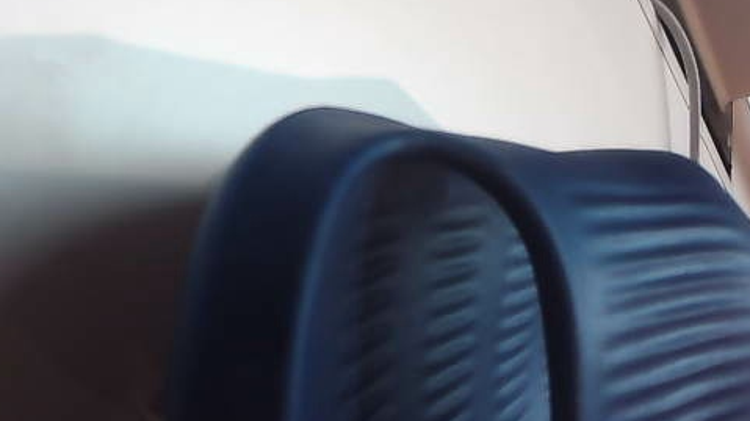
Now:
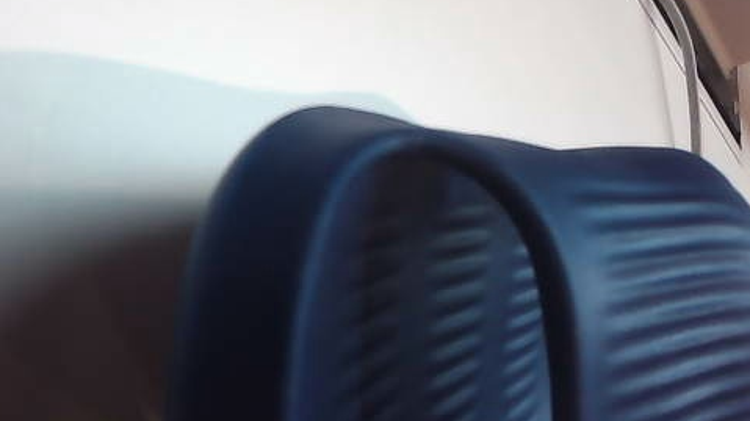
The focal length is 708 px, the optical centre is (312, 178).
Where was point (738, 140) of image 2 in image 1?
[728, 171]
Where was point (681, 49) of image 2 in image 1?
[686, 81]
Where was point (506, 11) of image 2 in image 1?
[538, 32]
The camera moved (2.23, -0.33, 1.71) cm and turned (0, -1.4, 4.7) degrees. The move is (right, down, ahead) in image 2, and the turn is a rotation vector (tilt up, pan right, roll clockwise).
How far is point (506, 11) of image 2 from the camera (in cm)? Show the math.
Same point in image 1: (538, 32)
Lens distortion: small
Without the rotation = (538, 32) rotated by (0, 1.4, -4.7) degrees = (544, 12)
Shift in x = 544 − 506 = 38 px
Pixels from centre = 544 − 312 = 232 px
Depth = (focal length × move right − pixels from centre × move ahead) / shift = (708 × 2.23 − 232 × 1.71) / 38 = (1578.84 − 396.72) / 38 = 1182.12 / 38 = 31.1 cm
